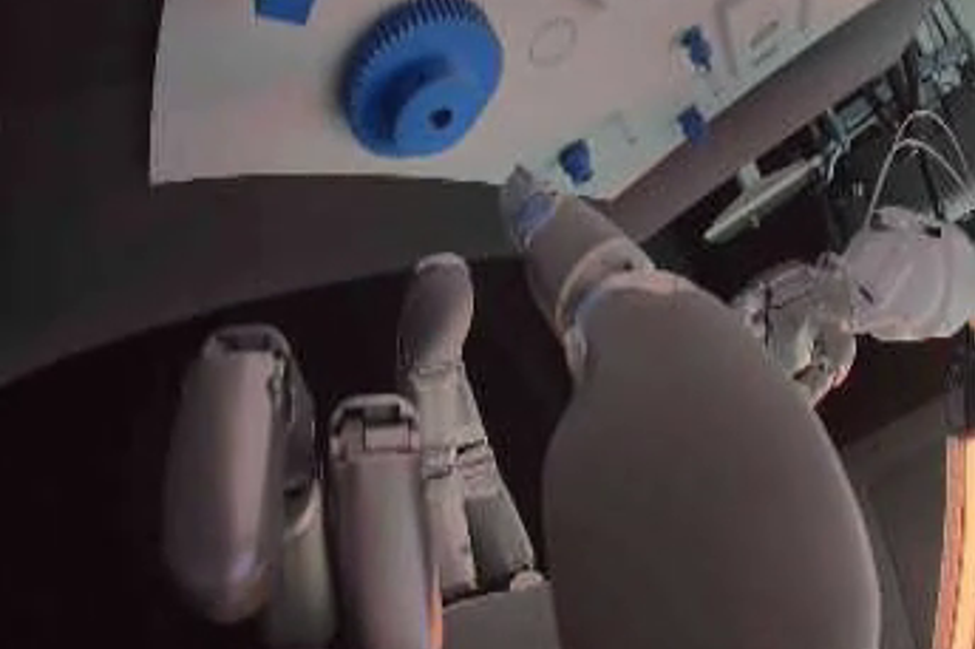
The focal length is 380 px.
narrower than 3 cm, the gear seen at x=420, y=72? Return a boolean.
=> False
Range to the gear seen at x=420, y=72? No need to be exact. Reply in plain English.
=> Roughly 11 cm from the viewpoint.
